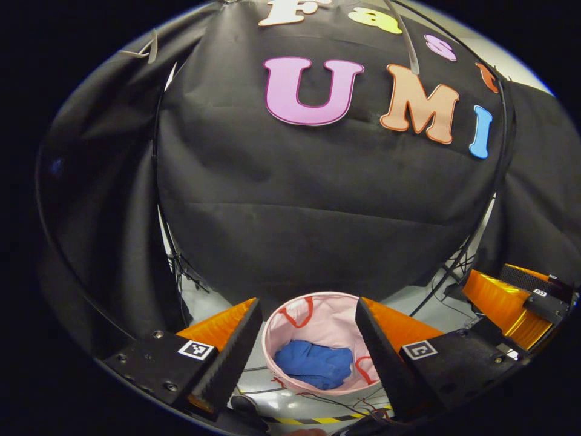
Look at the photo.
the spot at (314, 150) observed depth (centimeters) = 52.5
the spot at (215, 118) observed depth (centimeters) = 46.5
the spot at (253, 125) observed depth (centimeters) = 48.7
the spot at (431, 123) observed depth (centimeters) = 44.6
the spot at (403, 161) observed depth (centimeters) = 53.1
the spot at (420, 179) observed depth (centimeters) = 55.5
